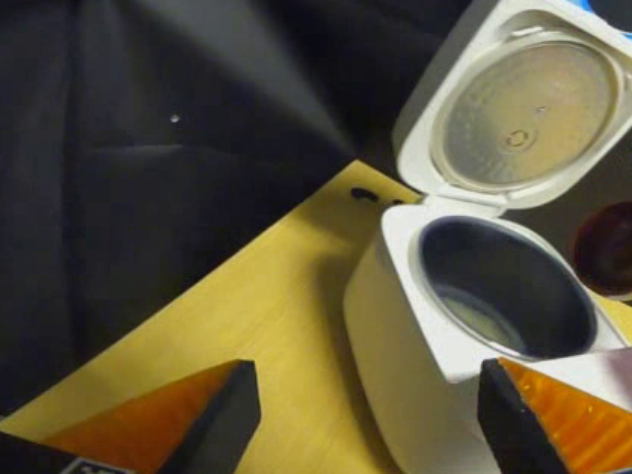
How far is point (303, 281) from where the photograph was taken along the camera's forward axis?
55.1 cm

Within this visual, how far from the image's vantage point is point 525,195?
1.650 ft

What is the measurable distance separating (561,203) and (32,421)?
2.251ft

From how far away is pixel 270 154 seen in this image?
79.9 cm

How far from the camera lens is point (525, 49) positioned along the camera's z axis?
1.097 ft

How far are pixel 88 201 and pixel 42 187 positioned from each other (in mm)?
85

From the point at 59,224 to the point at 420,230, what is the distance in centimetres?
55.7

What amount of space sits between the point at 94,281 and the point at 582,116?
31.30 inches

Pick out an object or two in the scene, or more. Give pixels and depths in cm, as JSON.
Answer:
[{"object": "white rice cooker", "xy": [451, 353], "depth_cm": 32.4}]

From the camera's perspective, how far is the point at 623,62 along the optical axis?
0.34 metres

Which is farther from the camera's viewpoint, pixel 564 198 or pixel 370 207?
pixel 370 207

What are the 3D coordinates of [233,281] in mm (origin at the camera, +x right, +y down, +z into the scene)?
(-89, 56, 513)

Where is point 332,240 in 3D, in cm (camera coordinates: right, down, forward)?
(2.1, 0.6, 63.1)

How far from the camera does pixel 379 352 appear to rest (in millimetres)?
395

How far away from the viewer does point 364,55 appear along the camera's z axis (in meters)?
0.60

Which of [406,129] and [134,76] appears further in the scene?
[134,76]

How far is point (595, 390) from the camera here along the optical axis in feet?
0.90

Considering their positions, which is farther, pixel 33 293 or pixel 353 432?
pixel 33 293
